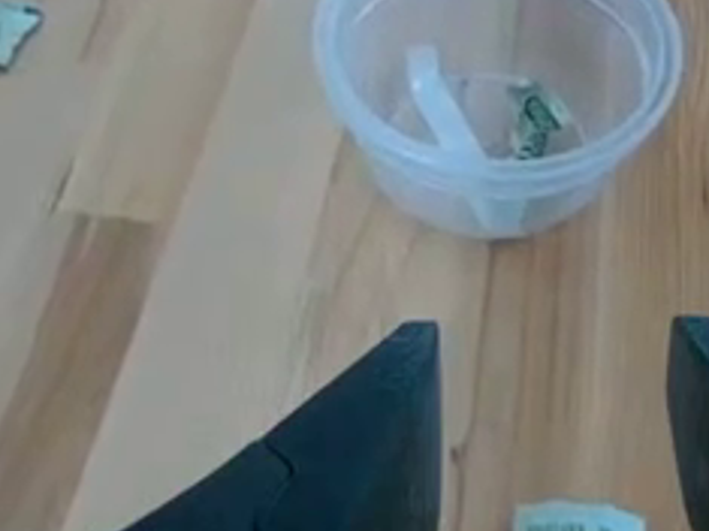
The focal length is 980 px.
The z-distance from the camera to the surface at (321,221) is 0.31 m.
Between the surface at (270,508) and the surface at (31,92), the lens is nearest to the surface at (270,508).
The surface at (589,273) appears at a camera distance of 0.29 m.
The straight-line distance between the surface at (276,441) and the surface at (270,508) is 0.01 m.
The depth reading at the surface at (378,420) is 0.08 m.
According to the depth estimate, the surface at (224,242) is 0.31 m from the camera.
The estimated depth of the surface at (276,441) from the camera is 0.08 m.
